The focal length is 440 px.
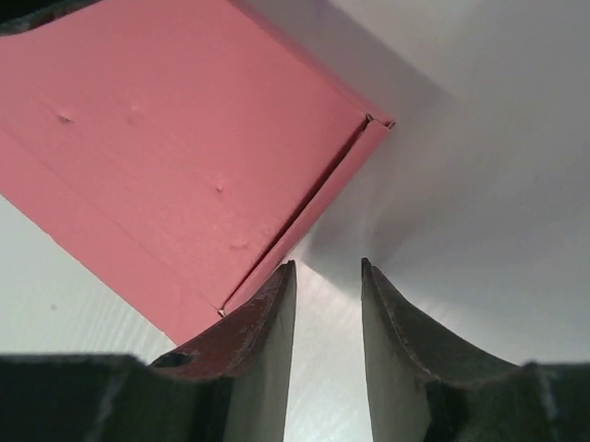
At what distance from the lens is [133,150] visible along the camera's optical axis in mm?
144

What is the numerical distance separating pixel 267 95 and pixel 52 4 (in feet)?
0.170

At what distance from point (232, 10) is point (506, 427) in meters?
0.117

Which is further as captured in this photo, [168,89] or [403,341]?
[168,89]

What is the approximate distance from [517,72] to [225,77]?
83mm

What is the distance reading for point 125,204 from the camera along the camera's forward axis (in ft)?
0.494

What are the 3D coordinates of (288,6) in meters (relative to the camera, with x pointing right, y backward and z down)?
(-0.002, -0.137, -0.067)

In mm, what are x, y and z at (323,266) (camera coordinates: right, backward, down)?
(11, -159, 16)

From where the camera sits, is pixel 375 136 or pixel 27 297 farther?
pixel 27 297

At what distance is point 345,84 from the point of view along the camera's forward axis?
138 mm

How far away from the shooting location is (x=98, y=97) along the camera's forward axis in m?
0.142

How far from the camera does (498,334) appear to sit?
5.64 inches

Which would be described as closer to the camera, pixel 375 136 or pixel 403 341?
pixel 403 341

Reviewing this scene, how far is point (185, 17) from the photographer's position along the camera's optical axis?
0.409ft

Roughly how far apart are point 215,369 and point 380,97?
0.325 ft

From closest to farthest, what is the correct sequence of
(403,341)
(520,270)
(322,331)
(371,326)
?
(403,341), (371,326), (520,270), (322,331)

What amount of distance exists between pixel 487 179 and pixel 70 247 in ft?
0.477

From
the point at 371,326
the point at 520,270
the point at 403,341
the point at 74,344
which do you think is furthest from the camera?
the point at 74,344

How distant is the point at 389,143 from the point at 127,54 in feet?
0.274

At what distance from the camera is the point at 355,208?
149mm

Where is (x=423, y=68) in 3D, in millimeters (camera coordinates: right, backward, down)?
(39, -129, -46)

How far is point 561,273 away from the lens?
0.131 metres

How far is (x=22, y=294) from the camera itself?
22.0 centimetres
